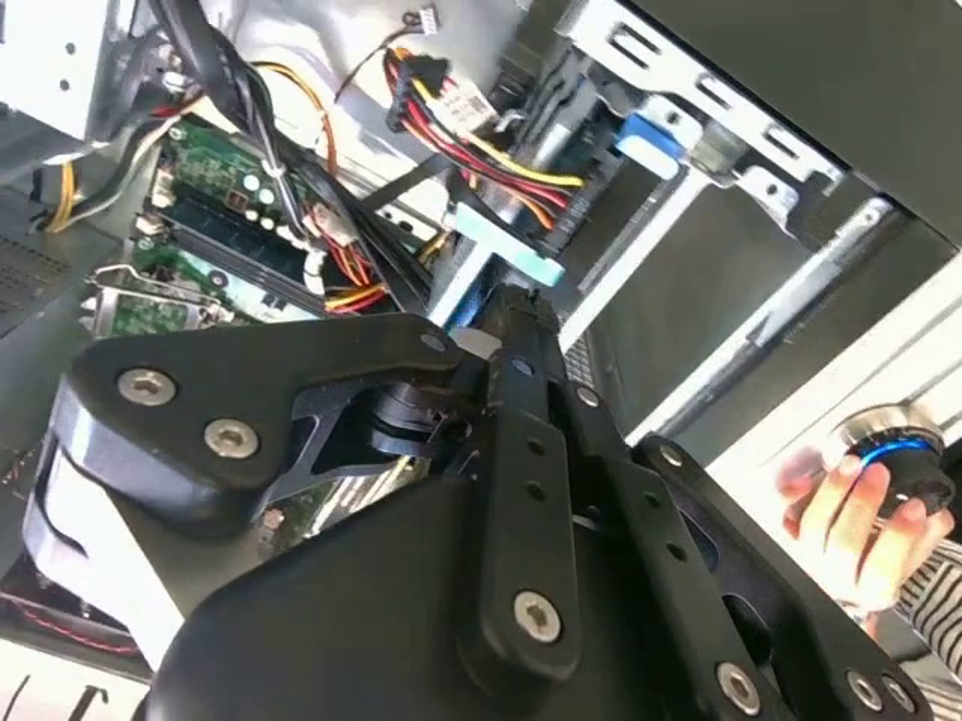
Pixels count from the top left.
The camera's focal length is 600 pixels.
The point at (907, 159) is 0.000 metres above the table.
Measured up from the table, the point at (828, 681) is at 0.110 metres.
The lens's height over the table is 0.152 metres.
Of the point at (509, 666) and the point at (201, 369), the point at (201, 369) is lower.
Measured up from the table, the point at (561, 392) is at 0.050 metres.
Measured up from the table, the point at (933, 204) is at 0.000 metres.
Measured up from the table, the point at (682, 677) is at 0.117 metres.
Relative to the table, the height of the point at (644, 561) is 0.101 metres.
